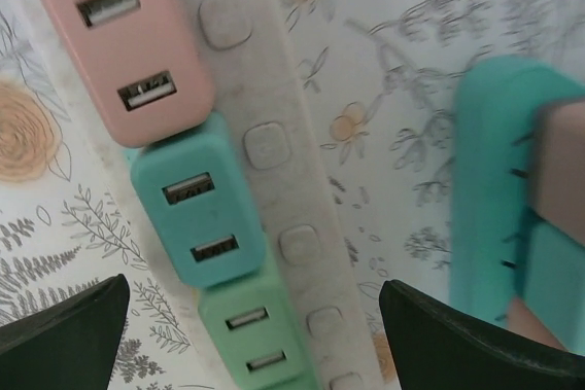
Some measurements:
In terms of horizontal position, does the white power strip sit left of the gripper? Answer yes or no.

No.

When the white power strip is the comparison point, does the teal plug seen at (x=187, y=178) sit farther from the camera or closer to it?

closer

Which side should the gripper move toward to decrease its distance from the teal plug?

left

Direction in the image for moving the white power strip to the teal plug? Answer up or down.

up

